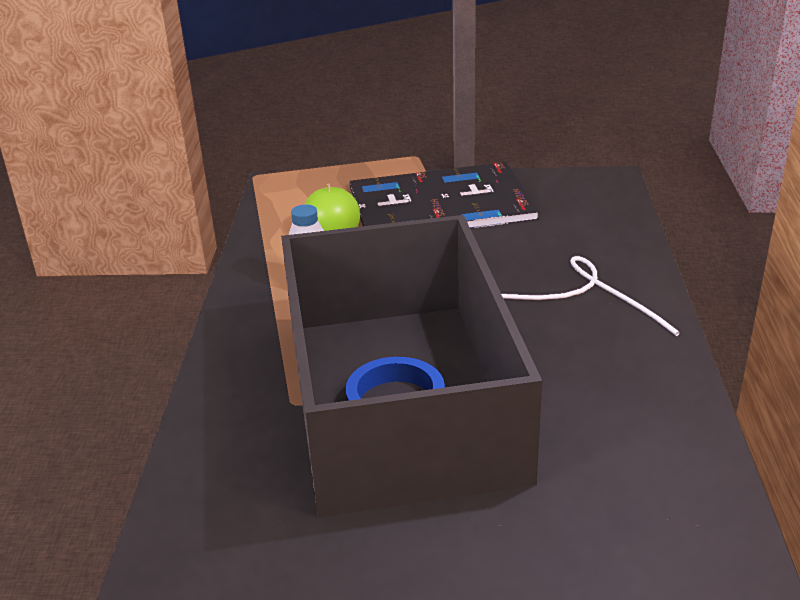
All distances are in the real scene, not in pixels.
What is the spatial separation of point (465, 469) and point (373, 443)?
92 millimetres

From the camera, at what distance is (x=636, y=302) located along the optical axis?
1.124 m

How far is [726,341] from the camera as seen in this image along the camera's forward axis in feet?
7.652

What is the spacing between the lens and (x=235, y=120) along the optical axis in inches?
140.29

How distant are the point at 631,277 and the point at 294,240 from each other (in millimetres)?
414

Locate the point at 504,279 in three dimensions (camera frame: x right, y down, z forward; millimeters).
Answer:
(126, -25, 1186)

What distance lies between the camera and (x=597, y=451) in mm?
927

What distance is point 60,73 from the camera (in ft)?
7.774

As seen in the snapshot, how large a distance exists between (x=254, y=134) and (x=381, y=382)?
2.571 metres

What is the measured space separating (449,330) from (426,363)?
0.322 feet

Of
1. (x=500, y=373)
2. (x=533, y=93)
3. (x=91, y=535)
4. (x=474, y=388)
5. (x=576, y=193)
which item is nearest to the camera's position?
(x=474, y=388)

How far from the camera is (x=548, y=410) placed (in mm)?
979

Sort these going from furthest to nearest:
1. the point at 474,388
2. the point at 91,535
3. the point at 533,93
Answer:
the point at 533,93 → the point at 91,535 → the point at 474,388

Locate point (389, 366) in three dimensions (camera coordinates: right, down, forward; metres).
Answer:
(-0.011, 0.068, 1.011)

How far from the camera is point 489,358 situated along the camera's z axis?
99.1 cm

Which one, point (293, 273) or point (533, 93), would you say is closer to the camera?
point (293, 273)

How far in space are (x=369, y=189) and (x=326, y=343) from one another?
0.354m

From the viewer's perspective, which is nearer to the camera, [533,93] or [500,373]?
[500,373]

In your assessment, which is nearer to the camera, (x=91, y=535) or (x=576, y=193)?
(x=576, y=193)

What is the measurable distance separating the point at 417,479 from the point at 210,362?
31.4 cm

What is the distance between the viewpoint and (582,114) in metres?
3.492

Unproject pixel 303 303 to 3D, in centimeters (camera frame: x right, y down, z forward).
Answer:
(-10.7, 0.4, 109.2)

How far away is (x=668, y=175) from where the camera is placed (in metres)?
3.068
